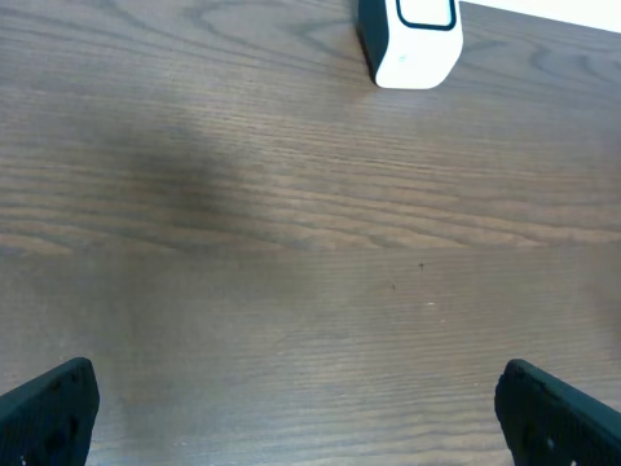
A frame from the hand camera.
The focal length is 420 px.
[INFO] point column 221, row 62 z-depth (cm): 40
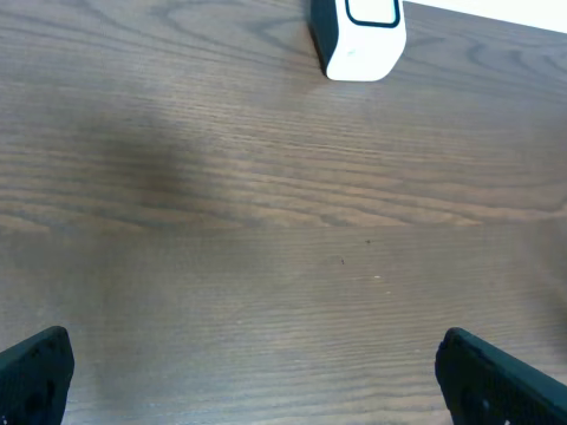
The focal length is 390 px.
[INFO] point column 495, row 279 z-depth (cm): 43
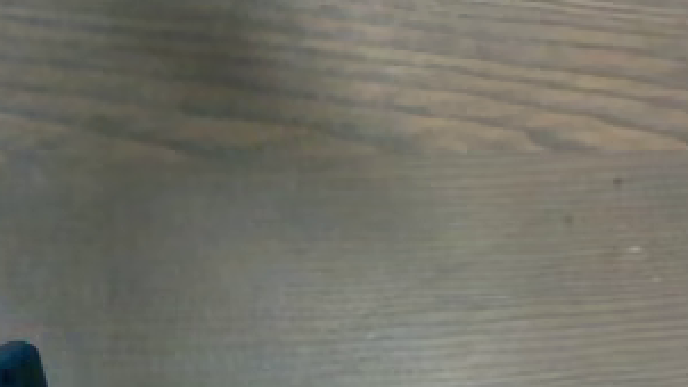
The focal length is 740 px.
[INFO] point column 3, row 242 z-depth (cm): 31
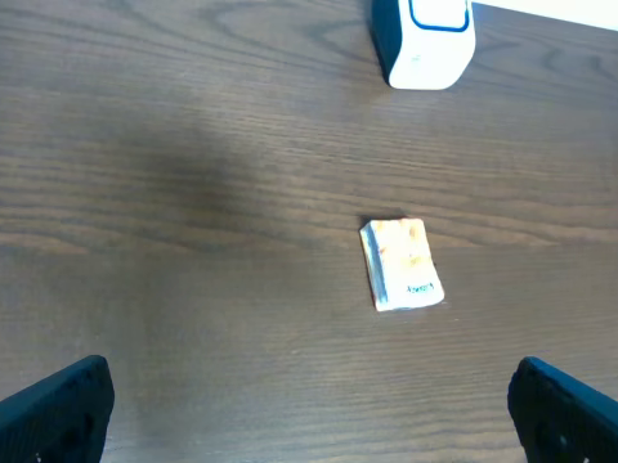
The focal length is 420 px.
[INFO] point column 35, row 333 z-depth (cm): 28
